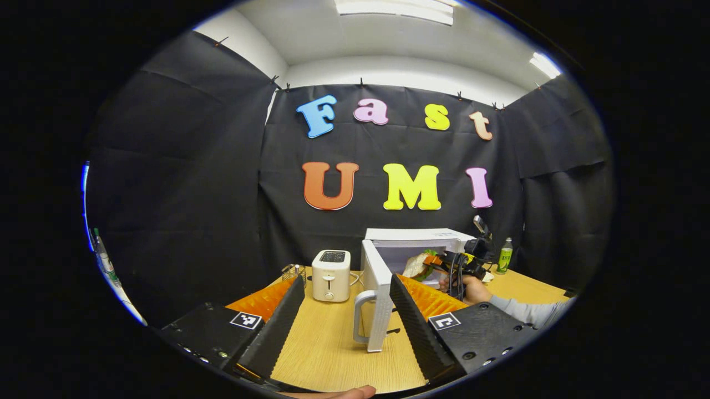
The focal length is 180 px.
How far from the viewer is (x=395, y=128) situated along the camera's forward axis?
37.89 inches

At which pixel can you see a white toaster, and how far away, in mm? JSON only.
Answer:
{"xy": [331, 267], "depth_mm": 481}

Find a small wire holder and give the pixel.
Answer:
(289, 272)

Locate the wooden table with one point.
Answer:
(327, 349)

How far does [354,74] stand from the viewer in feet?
3.325

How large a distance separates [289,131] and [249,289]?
40.96 inches

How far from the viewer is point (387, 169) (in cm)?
94.8

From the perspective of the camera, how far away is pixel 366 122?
967mm

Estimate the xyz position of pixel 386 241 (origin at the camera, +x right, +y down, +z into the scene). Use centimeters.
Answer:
(10.5, 13.4, 52.1)

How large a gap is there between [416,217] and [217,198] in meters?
0.998

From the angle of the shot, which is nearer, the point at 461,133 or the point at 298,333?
the point at 298,333

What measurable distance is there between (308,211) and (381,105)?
0.866 metres

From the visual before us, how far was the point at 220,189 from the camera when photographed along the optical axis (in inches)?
25.31

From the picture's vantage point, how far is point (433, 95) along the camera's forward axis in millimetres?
961

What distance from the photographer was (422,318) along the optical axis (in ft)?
0.238

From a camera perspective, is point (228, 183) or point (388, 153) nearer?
point (228, 183)

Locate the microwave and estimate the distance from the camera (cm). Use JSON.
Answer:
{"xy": [413, 237], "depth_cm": 56.1}

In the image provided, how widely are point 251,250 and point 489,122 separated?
1844 millimetres

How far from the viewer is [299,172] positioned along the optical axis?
92.2 centimetres

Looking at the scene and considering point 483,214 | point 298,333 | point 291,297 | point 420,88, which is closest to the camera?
point 291,297

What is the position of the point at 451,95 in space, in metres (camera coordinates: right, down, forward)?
(0.764, -0.933, 0.958)
